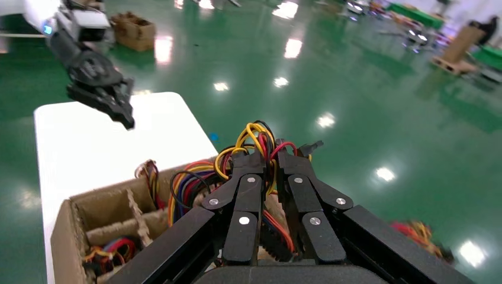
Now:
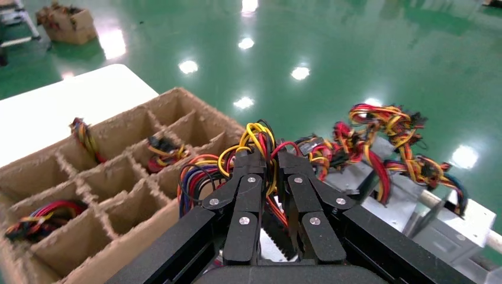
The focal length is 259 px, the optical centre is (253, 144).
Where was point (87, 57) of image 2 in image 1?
[140, 64]
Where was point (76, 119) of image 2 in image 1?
[150, 161]
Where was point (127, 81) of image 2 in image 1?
[181, 112]
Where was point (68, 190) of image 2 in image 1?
[132, 229]
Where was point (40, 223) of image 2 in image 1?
[109, 259]
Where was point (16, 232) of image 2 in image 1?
[90, 263]
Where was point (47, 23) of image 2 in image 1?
[117, 27]
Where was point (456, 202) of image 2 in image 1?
out of view
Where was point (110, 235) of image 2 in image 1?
out of view
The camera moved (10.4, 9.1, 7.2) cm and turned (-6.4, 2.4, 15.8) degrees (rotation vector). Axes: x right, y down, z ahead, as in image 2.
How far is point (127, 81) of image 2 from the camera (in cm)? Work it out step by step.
In image 1: (181, 112)
Lens distortion: small
Corrected for the turn = (181, 112) rotated by (6.4, -2.4, -15.8) degrees = (158, 105)
Shift in x = 158 − 127 = 31 px
Pixels from centre = 158 − 253 = -95 px
Depth = (focal length × move right − pixels from centre × move ahead) / shift = (259 × 10.4 − (-95) × 7.2) / 31 = (2693.6 − (-684)) / 31 = 3377.6 / 31 = 109.0 cm
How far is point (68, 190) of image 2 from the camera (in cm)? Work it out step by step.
In image 1: (132, 229)
Lens distortion: small
Corrected for the turn = (132, 229) rotated by (6.4, -2.4, -15.8) degrees = (147, 230)
Shift in x = 147 − 68 = 79 px
Pixels from centre = 147 − 253 = -106 px
Depth = (focal length × move right − pixels from centre × move ahead) / shift = (259 × 10.4 − (-106) × 7.2) / 79 = (2693.6 − (-763.2)) / 79 = 3456.8 / 79 = 43.8 cm
